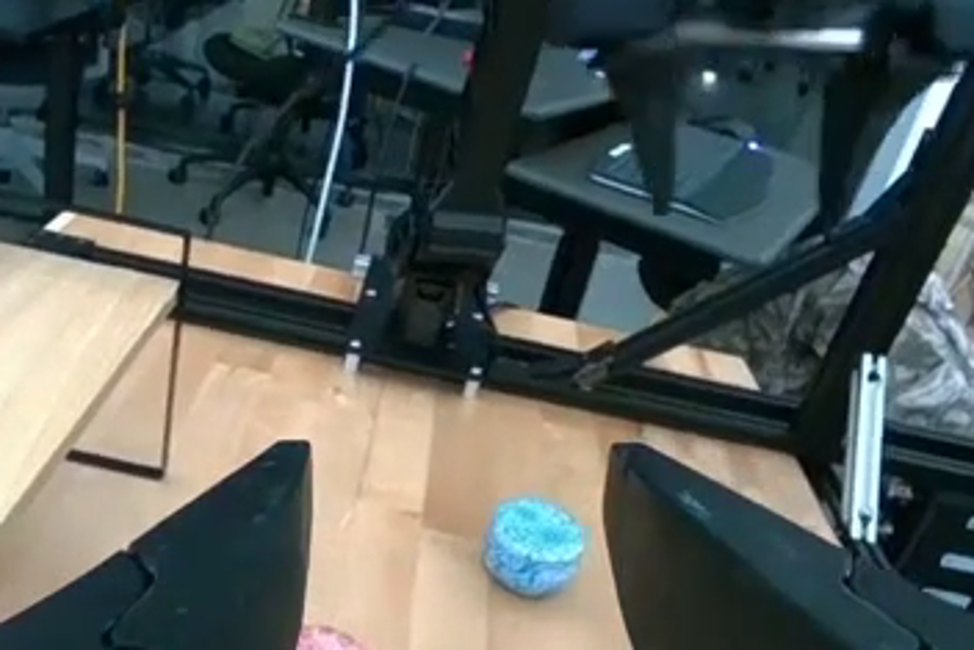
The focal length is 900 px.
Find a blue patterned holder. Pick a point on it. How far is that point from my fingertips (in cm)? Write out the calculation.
Where the fingertips would meet: pixel (456, 482), depth ≈ 11.0 cm
Blue patterned holder: pixel (535, 551), depth ≈ 55.9 cm
Ahead = object depth − fingertip depth = 55.9 − 11.0 = 44.9 cm
Right of the fingertips ≈ 9.1 cm
Down from the fingertips ≈ 12.2 cm
Distance = √(ahead² + right² + down²) = √(44.9² + 9.1² + 12.2²) = 47.4 cm
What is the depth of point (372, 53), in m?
1.27
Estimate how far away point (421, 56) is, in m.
1.31
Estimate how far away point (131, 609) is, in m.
0.06
